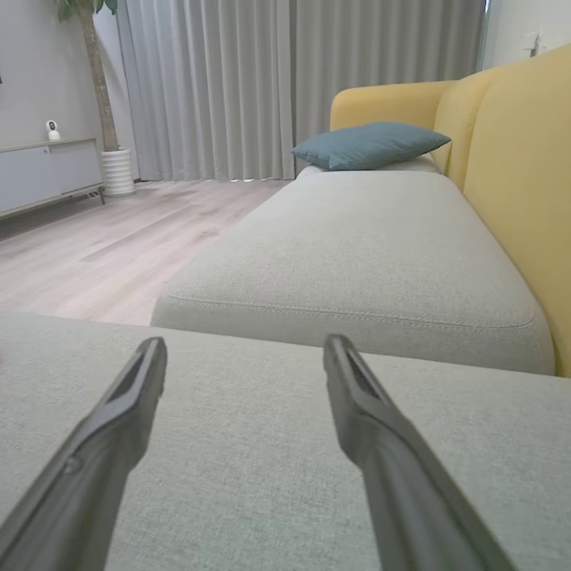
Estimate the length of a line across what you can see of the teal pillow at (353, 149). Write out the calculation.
True size ≈ 50.8 cm
Endpoints: (304, 159), (437, 133)
Size in the image = √((437 − 304)² + (159 − 133)²) = 136 px
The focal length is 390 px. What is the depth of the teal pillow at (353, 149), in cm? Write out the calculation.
Distance from the camera = focal length × true size / size in the image = 390 × 50.8 / 136 = 145.7 cm
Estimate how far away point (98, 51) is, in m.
3.064
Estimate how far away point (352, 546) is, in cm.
18.6
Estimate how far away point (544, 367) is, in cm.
46.2
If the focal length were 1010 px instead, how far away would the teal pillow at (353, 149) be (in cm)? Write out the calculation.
Distance from the camera = focal length × true size / size in the image = 1010 × 50.8 / 136 = 377.3 cm
